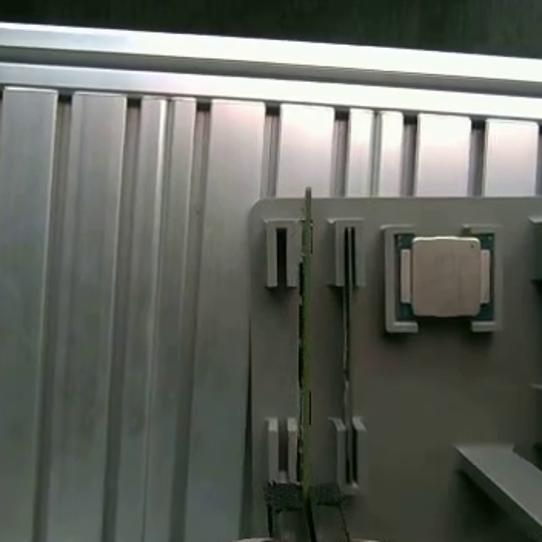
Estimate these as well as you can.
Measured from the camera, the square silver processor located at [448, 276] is 325 mm away.
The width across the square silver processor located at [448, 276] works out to 43 mm.
